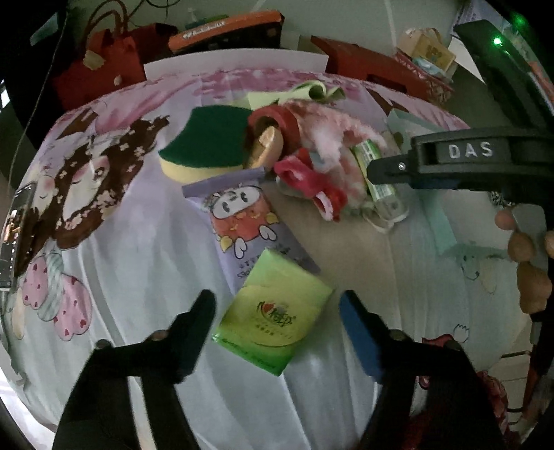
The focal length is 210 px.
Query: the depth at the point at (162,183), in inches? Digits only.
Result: 6.9
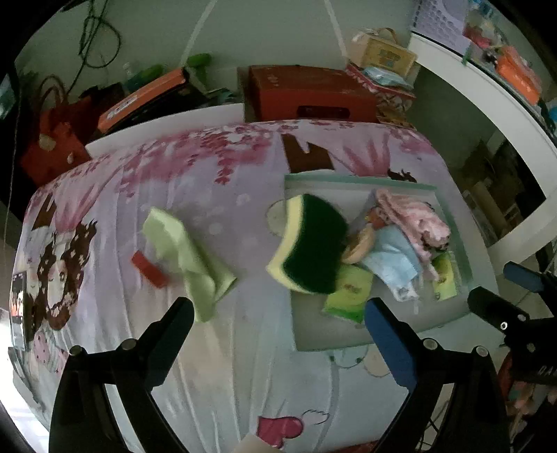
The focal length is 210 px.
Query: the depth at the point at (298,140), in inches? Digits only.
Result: 14.8
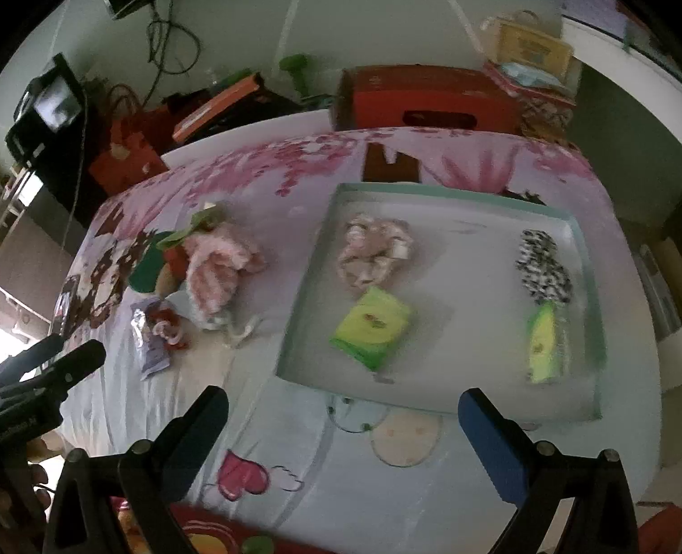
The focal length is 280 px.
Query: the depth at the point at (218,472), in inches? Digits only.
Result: 7.6
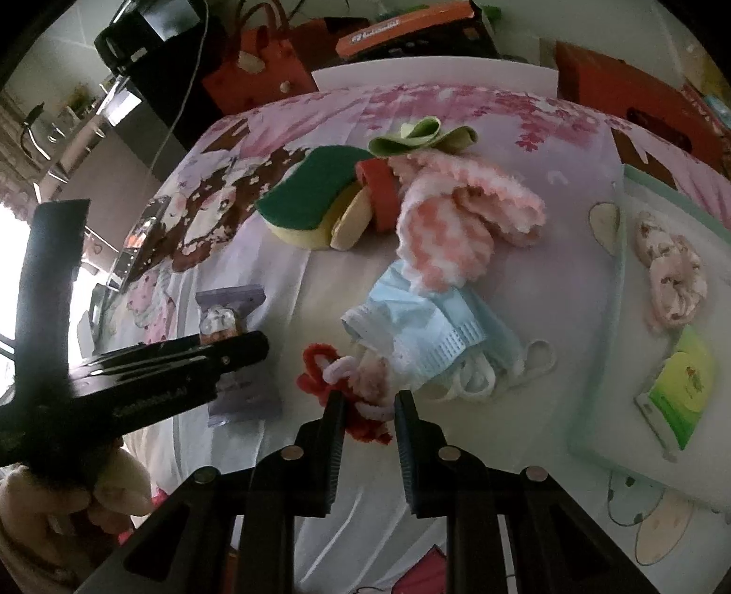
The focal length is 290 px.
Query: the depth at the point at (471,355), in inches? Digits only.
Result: 5.0
